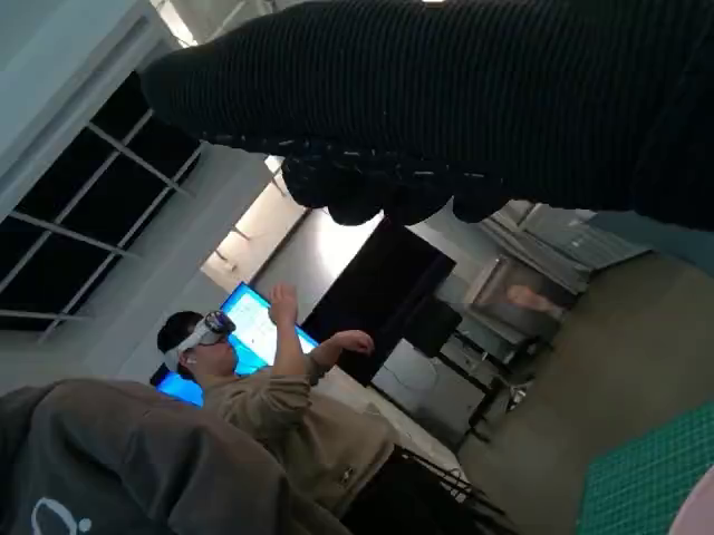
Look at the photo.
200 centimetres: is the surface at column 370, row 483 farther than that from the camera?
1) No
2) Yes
1)
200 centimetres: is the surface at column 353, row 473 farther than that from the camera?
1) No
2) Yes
1)
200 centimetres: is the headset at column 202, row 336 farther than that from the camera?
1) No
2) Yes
1)
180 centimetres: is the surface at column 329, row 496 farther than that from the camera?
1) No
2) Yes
1)
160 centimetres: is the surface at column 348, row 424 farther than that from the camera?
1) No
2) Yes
1)
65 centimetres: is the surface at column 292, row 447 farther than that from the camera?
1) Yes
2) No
1)
